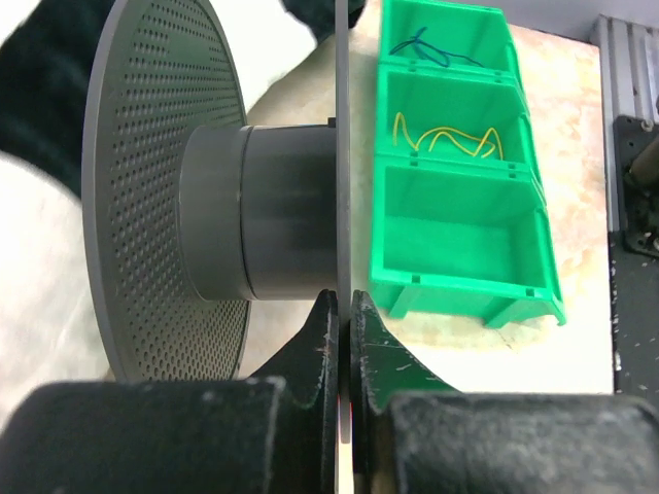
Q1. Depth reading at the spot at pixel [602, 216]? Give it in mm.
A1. 470 mm.

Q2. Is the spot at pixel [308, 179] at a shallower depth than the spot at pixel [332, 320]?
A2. No.

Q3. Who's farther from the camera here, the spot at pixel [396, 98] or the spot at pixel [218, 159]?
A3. The spot at pixel [396, 98].

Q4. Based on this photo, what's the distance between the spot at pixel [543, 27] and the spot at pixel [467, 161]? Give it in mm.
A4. 453 mm.

